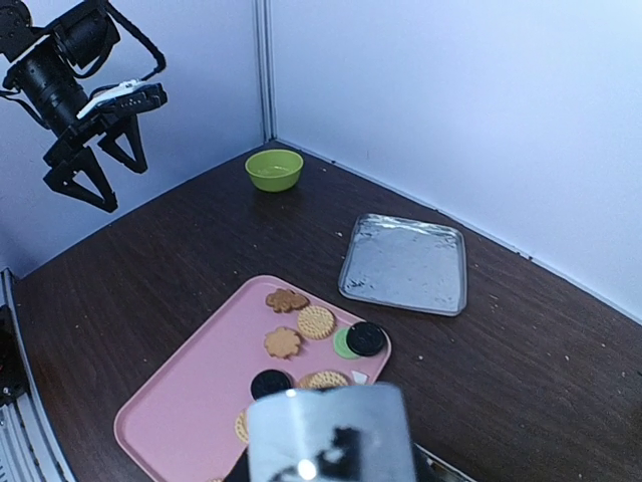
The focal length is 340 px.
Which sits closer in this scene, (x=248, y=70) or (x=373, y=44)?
(x=373, y=44)

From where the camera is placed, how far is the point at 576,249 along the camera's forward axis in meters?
0.483

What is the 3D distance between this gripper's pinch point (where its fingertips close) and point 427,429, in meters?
0.303

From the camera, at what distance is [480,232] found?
599 millimetres

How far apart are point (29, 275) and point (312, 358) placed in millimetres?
553

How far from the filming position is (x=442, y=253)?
53.6 cm

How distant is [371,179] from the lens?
2.391ft

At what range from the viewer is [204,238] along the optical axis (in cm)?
55.8

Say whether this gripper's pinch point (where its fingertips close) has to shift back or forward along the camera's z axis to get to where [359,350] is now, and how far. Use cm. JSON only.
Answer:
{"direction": "forward", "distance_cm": 29.0}

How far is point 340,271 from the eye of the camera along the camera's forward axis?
0.506 m

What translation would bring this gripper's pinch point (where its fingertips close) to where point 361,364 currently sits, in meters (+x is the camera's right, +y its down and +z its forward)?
(0.041, 0.095, 0.296)

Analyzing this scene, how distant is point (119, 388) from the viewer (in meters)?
0.344

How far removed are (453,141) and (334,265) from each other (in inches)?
12.10

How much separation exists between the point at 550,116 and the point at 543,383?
386mm

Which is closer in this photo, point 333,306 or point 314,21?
point 333,306

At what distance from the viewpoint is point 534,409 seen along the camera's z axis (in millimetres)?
330

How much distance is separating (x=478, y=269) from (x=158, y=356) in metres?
0.490

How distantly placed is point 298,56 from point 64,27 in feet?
1.773

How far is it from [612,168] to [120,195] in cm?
90.9

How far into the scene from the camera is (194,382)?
0.361 meters

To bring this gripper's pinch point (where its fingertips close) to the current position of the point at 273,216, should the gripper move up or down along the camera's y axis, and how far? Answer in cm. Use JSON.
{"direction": "up", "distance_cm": 9.4}

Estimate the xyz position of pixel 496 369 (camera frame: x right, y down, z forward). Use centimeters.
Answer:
(21.9, 16.7, 37.8)

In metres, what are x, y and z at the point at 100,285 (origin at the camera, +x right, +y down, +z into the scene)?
(-0.365, 0.076, 0.466)

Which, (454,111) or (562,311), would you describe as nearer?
(562,311)

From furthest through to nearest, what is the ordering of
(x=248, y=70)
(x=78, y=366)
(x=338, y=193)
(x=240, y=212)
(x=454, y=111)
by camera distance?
(x=248, y=70) → (x=338, y=193) → (x=240, y=212) → (x=454, y=111) → (x=78, y=366)

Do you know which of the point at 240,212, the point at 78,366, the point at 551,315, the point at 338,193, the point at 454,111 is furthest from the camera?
the point at 338,193

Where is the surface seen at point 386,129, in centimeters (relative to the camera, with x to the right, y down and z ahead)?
(12.1, -21.8, 64.8)
